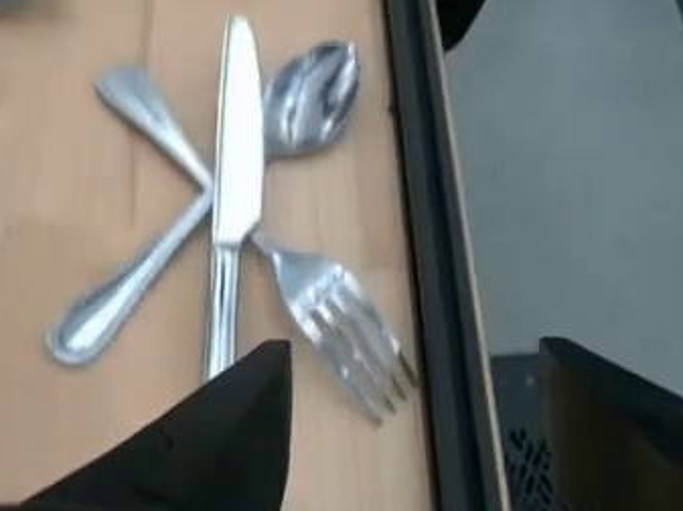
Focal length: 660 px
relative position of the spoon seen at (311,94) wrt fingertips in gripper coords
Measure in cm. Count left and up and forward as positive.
(2.8, 1.9, 20.8)

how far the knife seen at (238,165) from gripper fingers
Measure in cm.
18.6

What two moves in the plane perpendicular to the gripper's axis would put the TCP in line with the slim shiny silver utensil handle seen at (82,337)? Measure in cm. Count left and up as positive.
(10.8, -5.7)

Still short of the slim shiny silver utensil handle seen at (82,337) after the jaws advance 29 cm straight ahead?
No.

